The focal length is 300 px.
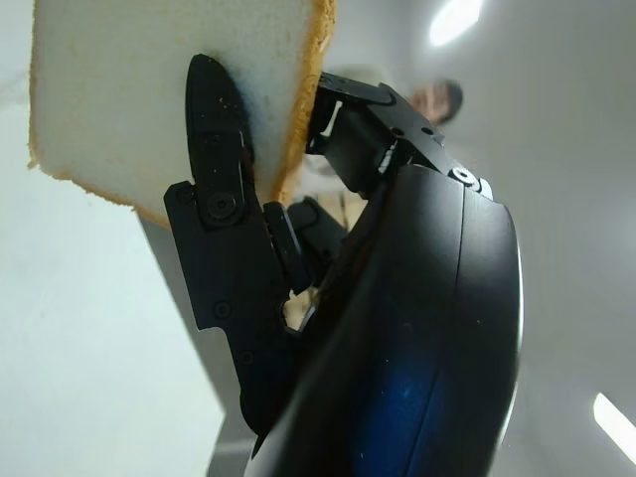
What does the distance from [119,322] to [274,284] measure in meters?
0.481

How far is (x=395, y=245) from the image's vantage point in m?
0.062

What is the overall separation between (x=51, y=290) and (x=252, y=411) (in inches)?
15.91

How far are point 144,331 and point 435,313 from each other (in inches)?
21.91

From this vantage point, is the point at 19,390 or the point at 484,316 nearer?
the point at 484,316

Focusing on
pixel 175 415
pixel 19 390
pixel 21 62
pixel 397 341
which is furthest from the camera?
pixel 175 415

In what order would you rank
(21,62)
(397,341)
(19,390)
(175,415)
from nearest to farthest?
1. (397,341)
2. (19,390)
3. (21,62)
4. (175,415)

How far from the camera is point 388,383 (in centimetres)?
5.1

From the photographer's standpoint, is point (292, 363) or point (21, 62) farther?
point (21, 62)

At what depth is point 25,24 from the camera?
0.352m

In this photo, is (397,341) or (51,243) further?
(51,243)

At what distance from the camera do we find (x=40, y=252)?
33.8 cm

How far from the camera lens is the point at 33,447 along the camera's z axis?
0.294 m

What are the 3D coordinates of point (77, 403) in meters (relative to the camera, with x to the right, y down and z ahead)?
(-0.282, 0.206, 0.357)

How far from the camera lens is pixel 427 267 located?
0.198 feet

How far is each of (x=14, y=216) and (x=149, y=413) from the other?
35.6cm

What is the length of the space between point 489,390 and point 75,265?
470 mm

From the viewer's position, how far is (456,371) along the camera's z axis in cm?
5.3

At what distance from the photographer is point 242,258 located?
0.074 m

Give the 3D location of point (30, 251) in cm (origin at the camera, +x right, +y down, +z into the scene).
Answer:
(-30.9, 1.9, 32.6)

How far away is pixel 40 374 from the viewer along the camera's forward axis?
0.317 m

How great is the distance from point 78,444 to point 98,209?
30.4 centimetres

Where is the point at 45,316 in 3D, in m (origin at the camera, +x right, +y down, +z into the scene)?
(-0.298, 0.093, 0.333)
